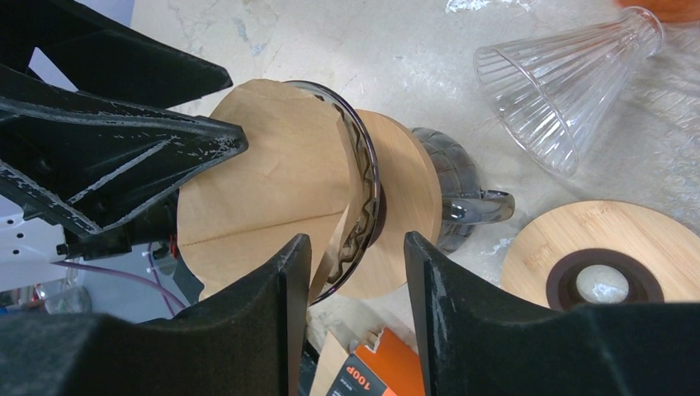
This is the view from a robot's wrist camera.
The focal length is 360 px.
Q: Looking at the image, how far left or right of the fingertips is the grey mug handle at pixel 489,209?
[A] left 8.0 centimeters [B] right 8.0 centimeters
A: [B] right 8.0 centimeters
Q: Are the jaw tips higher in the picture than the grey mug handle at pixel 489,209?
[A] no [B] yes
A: [A] no
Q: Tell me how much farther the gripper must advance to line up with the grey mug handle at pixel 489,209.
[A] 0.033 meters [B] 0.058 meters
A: [B] 0.058 meters
